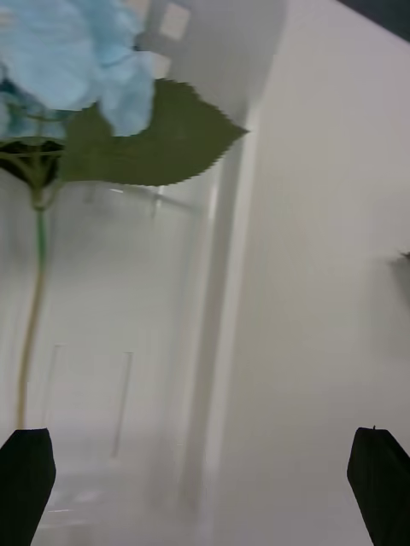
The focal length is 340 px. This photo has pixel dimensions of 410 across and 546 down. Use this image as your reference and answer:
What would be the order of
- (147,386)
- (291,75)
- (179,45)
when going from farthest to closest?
(291,75)
(179,45)
(147,386)

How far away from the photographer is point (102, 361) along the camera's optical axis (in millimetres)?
238

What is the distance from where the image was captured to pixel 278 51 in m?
0.338

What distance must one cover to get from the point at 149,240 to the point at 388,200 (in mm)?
287

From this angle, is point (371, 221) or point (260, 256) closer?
point (260, 256)

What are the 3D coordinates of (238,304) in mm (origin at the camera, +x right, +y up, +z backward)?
(31, -28, -295)

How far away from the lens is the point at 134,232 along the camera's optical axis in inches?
10.08

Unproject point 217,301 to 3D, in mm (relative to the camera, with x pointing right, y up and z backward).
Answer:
(12, -24, -287)

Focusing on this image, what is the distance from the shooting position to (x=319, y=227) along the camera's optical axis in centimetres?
33.9

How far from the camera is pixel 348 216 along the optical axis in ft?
1.165

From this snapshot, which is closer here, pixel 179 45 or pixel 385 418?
pixel 179 45

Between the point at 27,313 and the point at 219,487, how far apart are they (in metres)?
0.206

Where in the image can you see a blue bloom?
(73, 60)

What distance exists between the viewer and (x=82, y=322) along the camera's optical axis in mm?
236

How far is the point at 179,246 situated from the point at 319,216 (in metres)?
0.159

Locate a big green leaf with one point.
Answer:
(154, 142)

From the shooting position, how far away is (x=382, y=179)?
38.1cm

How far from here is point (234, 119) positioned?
309 millimetres

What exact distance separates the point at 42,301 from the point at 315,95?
1.093 ft
